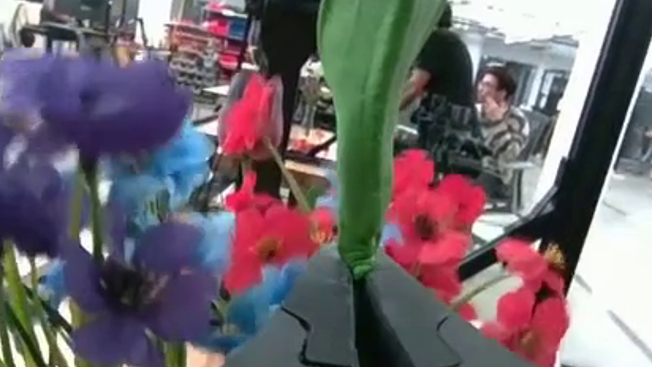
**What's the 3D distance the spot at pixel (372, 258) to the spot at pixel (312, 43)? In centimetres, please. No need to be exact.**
My estimate is 51 cm.

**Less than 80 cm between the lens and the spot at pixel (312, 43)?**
Yes.

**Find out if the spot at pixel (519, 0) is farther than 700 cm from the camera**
No.

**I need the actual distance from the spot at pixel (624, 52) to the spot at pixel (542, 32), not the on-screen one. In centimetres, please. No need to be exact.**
approx 434 cm

